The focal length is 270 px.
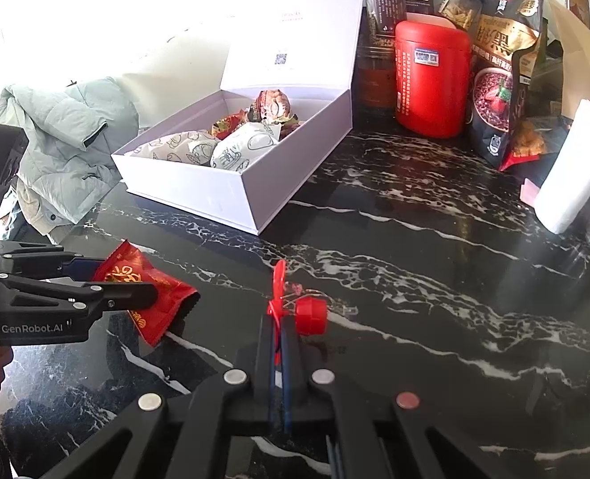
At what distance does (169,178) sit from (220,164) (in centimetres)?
5.2

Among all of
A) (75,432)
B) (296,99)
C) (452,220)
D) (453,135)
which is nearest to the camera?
(75,432)

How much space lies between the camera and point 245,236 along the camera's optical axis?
8.96 inches

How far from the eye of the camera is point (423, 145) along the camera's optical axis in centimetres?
30.6

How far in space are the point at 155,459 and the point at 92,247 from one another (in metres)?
0.286

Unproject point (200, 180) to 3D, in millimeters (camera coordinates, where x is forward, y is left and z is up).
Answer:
(215, 78, 49)

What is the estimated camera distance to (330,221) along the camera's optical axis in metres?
0.228

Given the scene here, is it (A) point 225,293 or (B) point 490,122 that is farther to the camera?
(B) point 490,122

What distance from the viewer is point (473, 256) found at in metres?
0.184

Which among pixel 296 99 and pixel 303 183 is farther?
pixel 296 99

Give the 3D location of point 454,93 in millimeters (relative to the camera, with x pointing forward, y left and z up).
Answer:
(266, -204, 185)

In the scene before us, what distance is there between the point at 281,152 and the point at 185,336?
161 mm

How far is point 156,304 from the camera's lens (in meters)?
0.170

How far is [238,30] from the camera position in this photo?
371 mm

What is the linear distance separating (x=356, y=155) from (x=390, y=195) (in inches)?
3.13

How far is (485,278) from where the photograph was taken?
169 millimetres

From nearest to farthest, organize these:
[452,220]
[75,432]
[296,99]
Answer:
[75,432]
[452,220]
[296,99]

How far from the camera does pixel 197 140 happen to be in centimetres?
26.5

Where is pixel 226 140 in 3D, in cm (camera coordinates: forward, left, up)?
(24.8, 6.5, 9.7)

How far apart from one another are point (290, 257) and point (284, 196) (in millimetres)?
66

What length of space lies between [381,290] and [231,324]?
4.02 inches

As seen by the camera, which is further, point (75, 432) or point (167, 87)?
point (167, 87)

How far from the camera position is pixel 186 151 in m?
0.267
